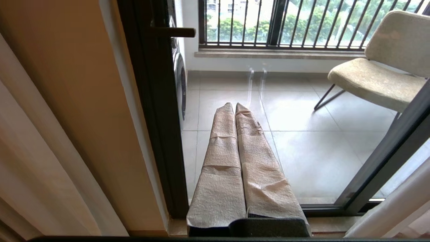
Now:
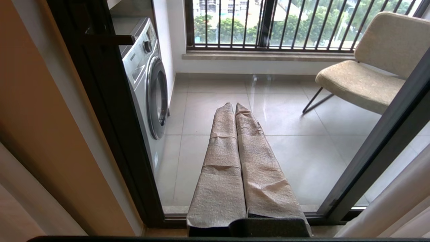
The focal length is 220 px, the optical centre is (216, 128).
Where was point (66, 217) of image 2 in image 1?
[106, 205]
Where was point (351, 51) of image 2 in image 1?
[361, 49]
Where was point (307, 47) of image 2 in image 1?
[317, 45]
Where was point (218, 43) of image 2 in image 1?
[230, 42]
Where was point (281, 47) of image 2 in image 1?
[292, 45]
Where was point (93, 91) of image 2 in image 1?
[143, 83]
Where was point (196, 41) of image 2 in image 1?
[208, 40]
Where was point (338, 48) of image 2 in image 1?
[347, 46]
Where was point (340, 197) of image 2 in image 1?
[358, 190]
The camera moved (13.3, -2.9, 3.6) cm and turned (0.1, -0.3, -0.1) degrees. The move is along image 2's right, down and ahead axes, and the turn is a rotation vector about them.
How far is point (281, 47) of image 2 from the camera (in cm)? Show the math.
In image 1: (292, 45)
Lens distortion: small
Without the rotation = (292, 45) rotated by (-0.1, 0.3, 0.1) degrees = (293, 45)
Parallax in x = 293 − 281 = 12 px
Pixels from centre = 293 − 216 = 77 px
Depth = (focal length × move right − pixels from centre × move ahead) ÷ parallax = (220 × 13.3 − 77 × 3.6) ÷ 12 = (2926 − 277.2) ÷ 12 = 2648.8 ÷ 12 = 220.7 cm
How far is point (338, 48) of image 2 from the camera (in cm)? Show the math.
In image 1: (347, 46)
Lens distortion: small
Without the rotation = (347, 46) rotated by (-0.1, 0.3, 0.1) degrees = (349, 46)
Parallax in x = 349 − 338 = 11 px
Pixels from centre = 349 − 216 = 133 px
Depth = (focal length × move right − pixels from centre × move ahead) ÷ parallax = (220 × 13.3 − 133 × 3.6) ÷ 11 = (2926 − 478.8) ÷ 11 = 2447.2 ÷ 11 = 222.5 cm
